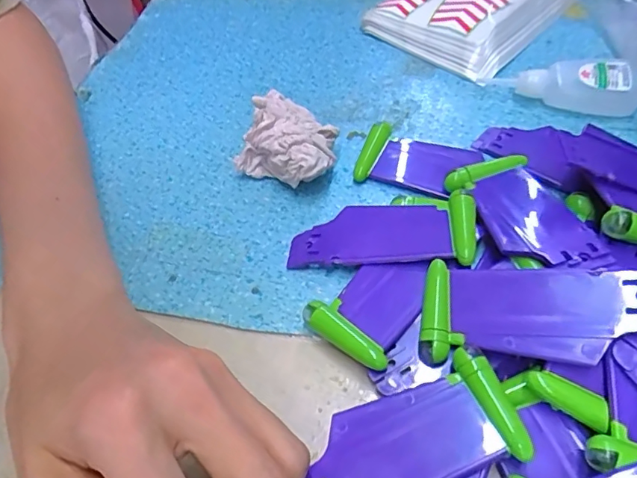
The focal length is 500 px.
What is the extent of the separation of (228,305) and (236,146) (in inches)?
4.30

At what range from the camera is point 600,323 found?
0.188 metres

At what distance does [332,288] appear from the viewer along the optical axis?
246 millimetres

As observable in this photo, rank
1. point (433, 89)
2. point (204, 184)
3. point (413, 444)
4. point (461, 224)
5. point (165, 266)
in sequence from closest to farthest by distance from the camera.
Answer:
point (413, 444) → point (461, 224) → point (165, 266) → point (204, 184) → point (433, 89)

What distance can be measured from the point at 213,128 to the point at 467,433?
0.231m

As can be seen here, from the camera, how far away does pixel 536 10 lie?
354mm

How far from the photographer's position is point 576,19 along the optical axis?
1.188 ft

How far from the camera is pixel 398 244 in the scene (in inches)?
9.46

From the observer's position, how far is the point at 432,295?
21.7cm

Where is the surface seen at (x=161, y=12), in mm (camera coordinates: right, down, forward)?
(-128, -184, 405)

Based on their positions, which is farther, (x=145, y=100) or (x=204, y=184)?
(x=145, y=100)

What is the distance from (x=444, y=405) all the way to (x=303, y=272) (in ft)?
0.306

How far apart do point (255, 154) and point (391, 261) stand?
10.2 cm

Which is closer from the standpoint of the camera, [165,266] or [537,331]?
[537,331]

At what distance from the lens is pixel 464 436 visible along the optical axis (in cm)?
18.6

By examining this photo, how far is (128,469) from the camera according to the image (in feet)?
0.469

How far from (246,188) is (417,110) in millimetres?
120

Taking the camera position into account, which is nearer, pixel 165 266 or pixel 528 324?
pixel 528 324

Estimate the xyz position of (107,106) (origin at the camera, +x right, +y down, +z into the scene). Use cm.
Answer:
(-14.5, -9.1, 34.2)

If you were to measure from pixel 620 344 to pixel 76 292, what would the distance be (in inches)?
8.41

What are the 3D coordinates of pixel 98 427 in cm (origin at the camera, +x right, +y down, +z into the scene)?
(-6.5, 5.6, 14.7)

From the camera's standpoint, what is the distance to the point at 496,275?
21.2 cm

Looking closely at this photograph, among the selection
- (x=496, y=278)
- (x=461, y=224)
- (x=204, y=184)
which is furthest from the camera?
(x=204, y=184)
